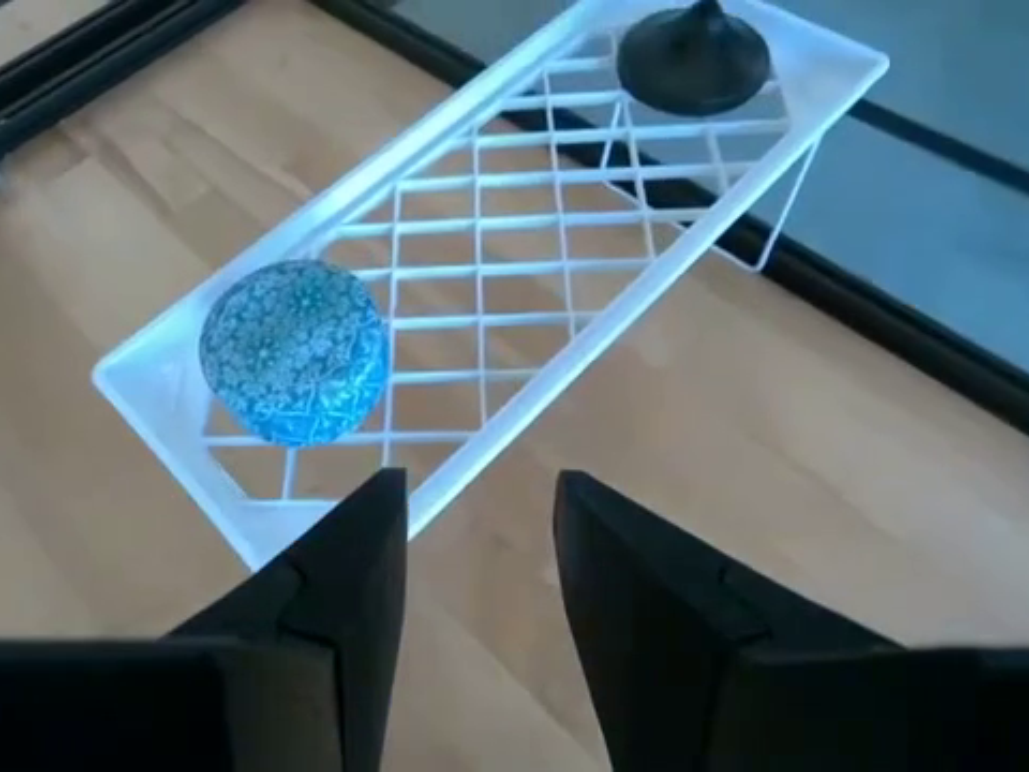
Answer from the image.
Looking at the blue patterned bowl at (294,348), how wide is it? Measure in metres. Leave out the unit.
0.060
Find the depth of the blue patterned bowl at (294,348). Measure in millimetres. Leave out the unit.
228
